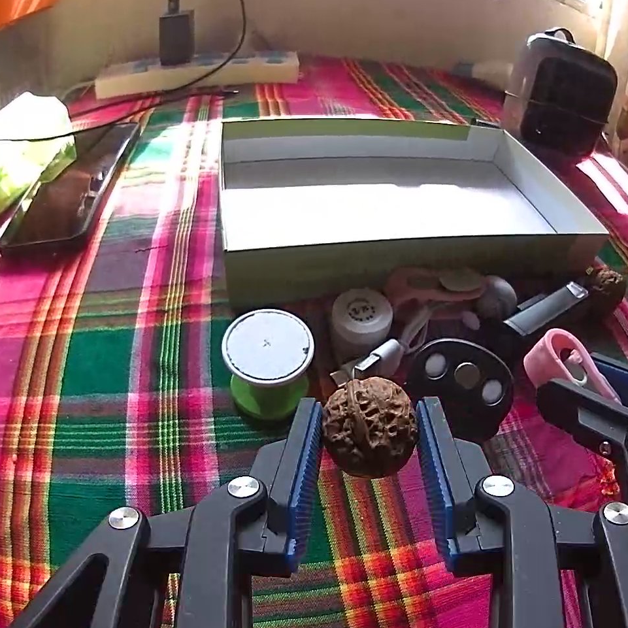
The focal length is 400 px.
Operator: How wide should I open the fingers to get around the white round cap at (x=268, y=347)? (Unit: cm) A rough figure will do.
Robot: Just about 3 cm.
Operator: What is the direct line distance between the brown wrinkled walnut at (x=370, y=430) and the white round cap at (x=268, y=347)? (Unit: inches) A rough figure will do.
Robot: Somewhere around 2 in.
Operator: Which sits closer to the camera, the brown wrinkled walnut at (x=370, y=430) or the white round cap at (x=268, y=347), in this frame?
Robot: The brown wrinkled walnut, I think.
